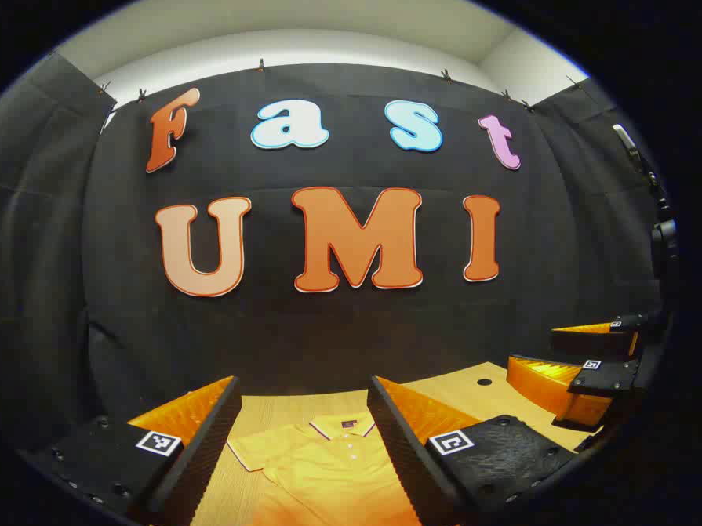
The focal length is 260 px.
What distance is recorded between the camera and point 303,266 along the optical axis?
715mm

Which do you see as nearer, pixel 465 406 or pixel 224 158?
pixel 465 406

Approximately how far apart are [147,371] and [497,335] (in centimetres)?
127.5

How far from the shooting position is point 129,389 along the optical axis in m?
0.484

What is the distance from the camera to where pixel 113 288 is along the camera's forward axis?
0.537m

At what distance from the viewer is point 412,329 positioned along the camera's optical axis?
30.57 inches

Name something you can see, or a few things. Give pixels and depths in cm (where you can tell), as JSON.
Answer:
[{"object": "yellow polo shirt", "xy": [334, 475]}, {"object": "wooden table", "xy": [467, 385], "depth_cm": 65.7}, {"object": "clamp", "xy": [660, 235]}]

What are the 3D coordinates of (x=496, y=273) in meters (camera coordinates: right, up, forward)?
(0.528, -0.033, 0.800)

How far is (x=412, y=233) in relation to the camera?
0.759 meters

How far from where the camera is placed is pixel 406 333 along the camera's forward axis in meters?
0.775

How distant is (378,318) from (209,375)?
595mm

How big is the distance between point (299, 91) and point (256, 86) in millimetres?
173

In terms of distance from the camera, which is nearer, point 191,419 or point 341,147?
point 191,419

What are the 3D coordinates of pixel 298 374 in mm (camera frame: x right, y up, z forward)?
(-154, -401, 711)

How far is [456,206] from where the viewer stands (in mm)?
783

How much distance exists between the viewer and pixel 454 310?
79.6 cm

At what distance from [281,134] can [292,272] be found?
505mm

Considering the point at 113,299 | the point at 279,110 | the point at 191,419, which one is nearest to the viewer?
the point at 191,419
